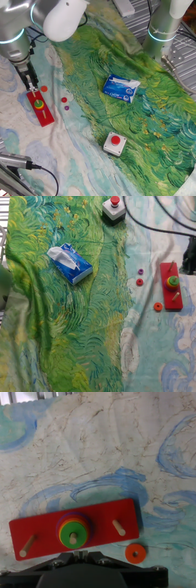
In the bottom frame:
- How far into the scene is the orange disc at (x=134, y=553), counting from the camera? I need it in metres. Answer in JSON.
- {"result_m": 0.364}
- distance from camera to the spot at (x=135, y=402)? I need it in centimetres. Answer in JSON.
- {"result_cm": 35.1}
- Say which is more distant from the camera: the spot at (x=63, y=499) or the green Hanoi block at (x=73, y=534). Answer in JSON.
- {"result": "spot at (x=63, y=499)"}
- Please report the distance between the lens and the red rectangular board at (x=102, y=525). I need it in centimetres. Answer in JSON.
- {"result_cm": 35.0}
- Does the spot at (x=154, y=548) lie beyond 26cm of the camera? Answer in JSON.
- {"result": true}
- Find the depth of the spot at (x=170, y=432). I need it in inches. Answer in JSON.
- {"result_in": 14.1}
